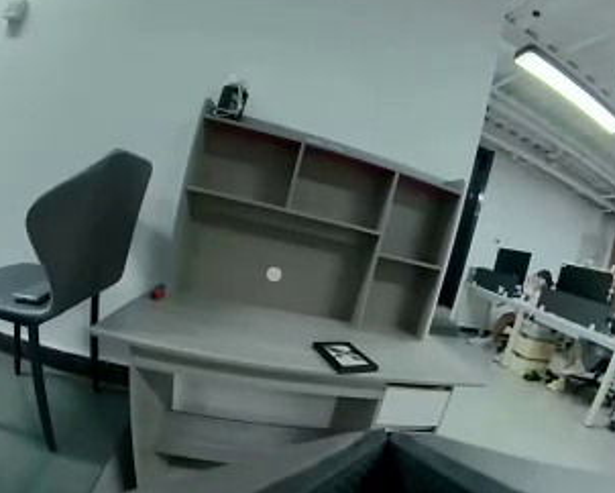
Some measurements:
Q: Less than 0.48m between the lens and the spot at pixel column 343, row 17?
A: No
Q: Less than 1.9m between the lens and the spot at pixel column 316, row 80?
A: Yes
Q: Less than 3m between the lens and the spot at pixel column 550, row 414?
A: Yes
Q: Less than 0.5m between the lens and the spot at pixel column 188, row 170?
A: No
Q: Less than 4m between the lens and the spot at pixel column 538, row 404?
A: Yes
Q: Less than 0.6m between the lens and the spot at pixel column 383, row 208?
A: No
